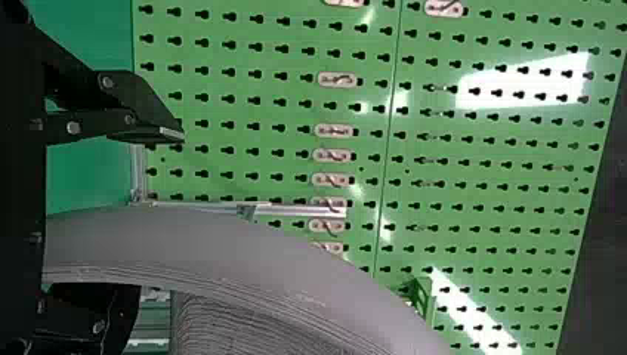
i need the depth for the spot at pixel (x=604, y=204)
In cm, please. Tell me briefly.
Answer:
Roughly 80.7 centimetres from the viewpoint.
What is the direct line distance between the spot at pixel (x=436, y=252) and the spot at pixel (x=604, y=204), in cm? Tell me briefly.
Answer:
Around 48.9 centimetres, point to point.
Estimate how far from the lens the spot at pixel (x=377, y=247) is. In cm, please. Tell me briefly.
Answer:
69.3 centimetres, roughly.
